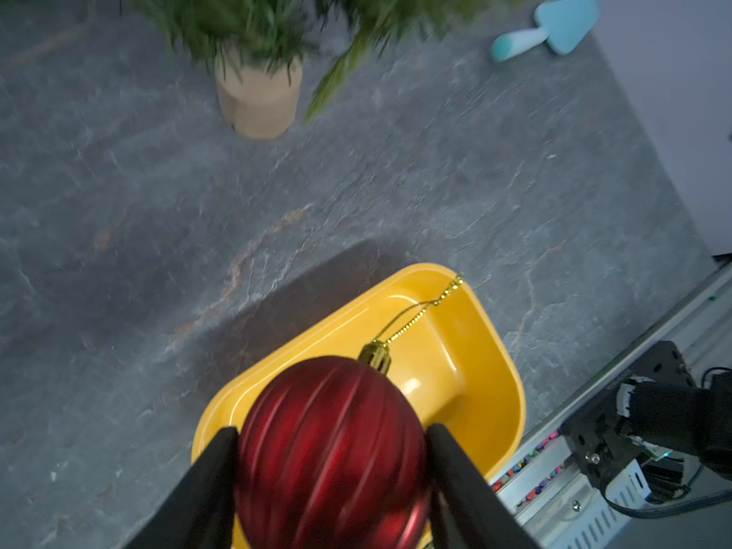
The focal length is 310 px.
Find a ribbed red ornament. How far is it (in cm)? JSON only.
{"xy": [331, 451], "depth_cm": 6.7}
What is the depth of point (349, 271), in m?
0.310
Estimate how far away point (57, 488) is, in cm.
22.9
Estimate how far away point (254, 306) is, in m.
0.283
